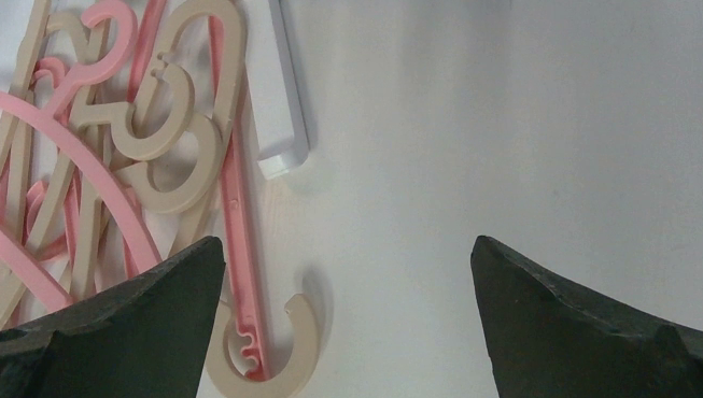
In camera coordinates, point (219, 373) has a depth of 28.5 cm.
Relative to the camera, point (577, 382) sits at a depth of 8.2 cm.
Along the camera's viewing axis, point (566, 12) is 28.4 cm out.
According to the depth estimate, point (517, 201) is 26.6 cm from the camera.
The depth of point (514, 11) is 29.6 cm.
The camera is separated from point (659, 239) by 23.7 cm.
